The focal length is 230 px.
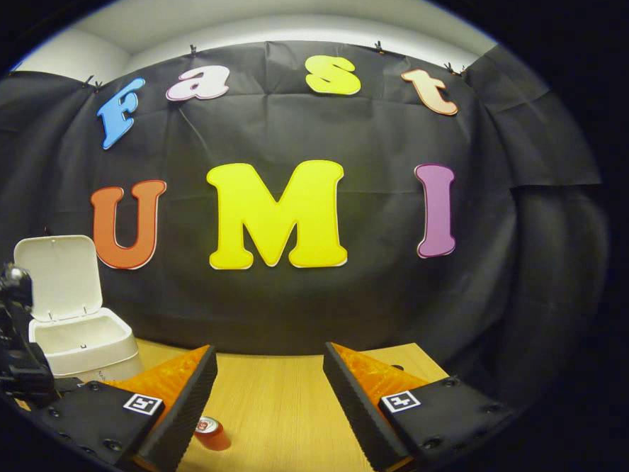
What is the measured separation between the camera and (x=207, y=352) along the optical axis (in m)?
0.120

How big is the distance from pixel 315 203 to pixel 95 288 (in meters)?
0.604

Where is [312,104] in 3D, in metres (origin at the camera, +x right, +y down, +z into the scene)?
(0.017, -0.481, 0.623)

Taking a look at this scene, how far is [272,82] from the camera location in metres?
0.616

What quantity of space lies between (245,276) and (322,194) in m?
0.331

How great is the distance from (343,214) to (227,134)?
441 millimetres

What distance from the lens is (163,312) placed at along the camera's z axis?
1.813 feet

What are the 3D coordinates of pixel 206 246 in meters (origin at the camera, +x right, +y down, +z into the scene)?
(-0.299, 0.033, 0.578)

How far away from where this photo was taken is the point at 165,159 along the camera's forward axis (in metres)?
0.568

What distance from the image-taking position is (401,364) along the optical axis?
1.893 ft

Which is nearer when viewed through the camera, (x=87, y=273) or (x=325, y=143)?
(x=87, y=273)

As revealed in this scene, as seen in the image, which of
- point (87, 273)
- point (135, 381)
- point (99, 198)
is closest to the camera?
point (135, 381)

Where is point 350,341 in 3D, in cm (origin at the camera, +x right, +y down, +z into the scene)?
(12.9, 37.8, 65.5)

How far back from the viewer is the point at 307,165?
1.999ft

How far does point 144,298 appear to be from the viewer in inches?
21.52

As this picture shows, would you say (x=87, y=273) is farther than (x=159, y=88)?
No

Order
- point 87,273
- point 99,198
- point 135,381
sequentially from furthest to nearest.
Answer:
point 99,198, point 87,273, point 135,381

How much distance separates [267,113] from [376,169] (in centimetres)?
38.5

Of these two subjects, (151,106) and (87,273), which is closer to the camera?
(87,273)

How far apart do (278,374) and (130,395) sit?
0.625 m

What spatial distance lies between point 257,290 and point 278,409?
0.375 meters

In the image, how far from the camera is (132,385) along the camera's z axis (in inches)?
2.36

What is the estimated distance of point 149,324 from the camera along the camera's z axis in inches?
21.73
